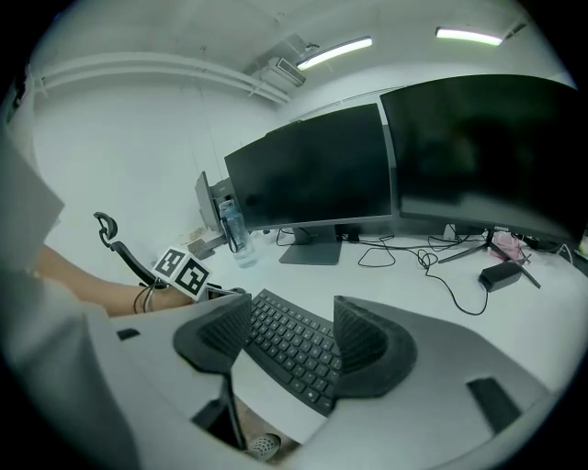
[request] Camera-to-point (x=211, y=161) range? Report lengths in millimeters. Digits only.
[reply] 1613
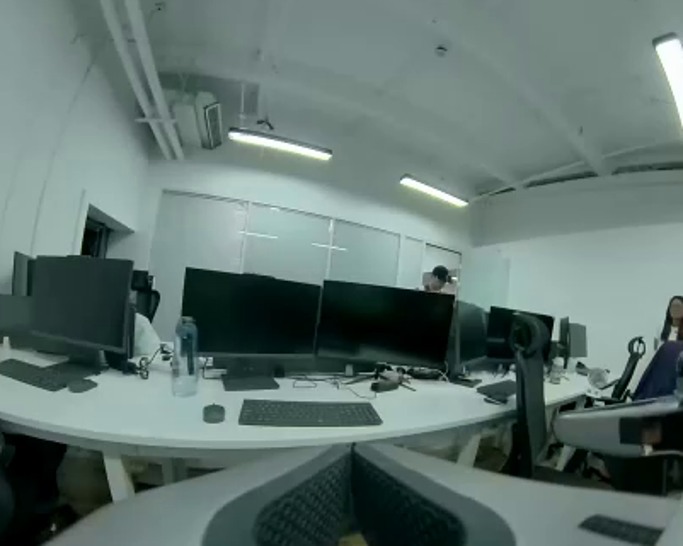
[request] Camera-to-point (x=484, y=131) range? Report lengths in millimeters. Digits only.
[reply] 3021
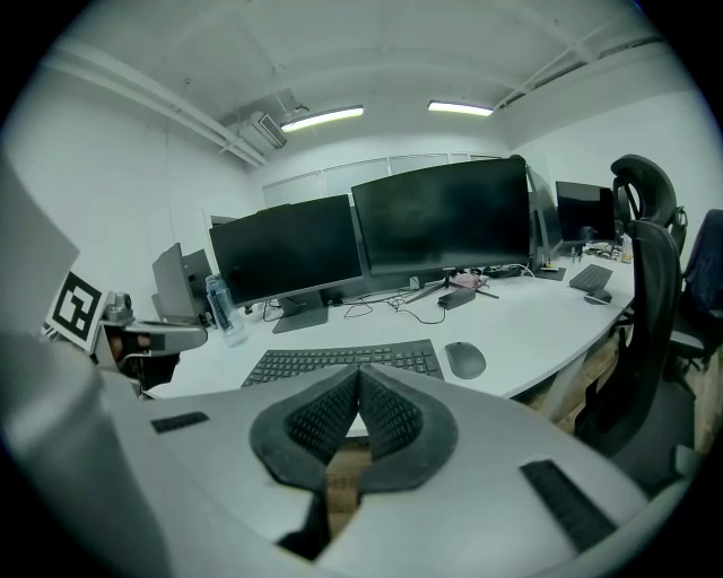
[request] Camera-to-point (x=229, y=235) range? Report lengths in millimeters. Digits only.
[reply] 517
